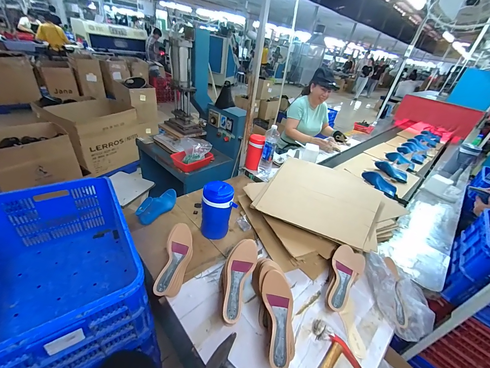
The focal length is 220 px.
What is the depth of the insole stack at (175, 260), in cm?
76.1
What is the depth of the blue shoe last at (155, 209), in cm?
98.5
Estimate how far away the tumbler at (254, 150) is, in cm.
136.9
